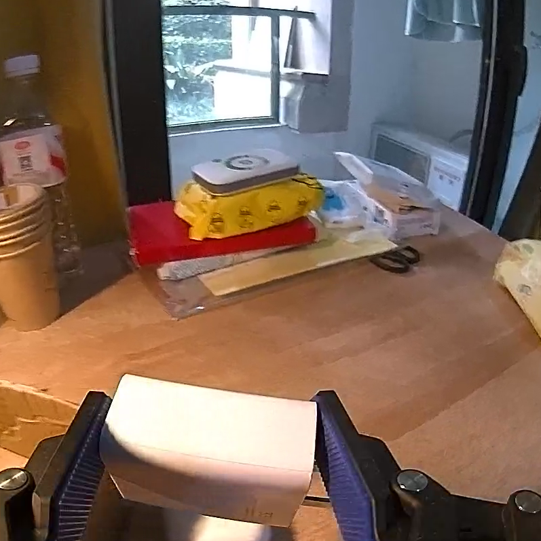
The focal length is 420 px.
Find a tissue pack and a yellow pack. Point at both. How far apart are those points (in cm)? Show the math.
Tissue pack: at (535, 271), depth ≈ 29.2 cm
Yellow pack: at (252, 210), depth ≈ 38.0 cm
Offset in the image plane ≈ 25.9 cm
Depth offset = 38.0 - 29.2 = 8.8 cm
Total distance = √(offset in the image plane² + depth offset²) = √(25.9² + 8.8²) = 27.4 cm
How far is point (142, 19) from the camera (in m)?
0.427
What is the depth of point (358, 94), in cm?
201.6
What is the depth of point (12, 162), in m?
0.323
